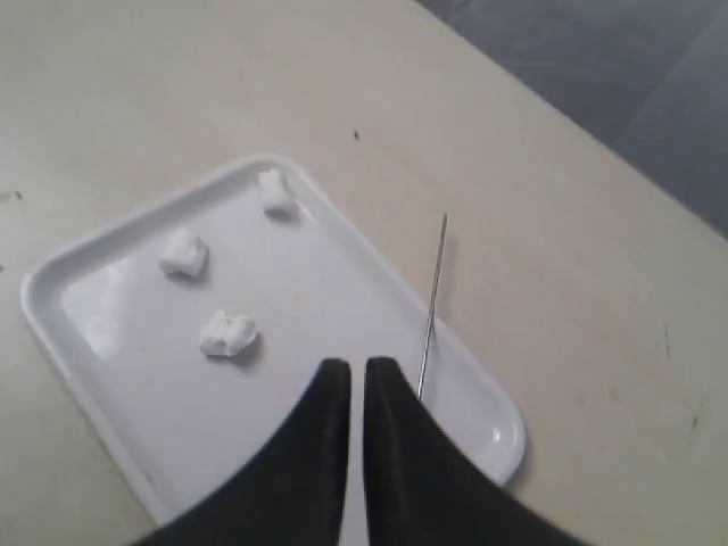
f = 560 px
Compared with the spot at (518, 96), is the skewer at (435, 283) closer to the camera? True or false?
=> true
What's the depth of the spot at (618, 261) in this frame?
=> The camera is 0.444 m from the spot at (618, 261).
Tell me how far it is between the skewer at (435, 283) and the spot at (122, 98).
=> Around 0.262 m, point to point.
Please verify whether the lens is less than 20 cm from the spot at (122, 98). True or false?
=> false
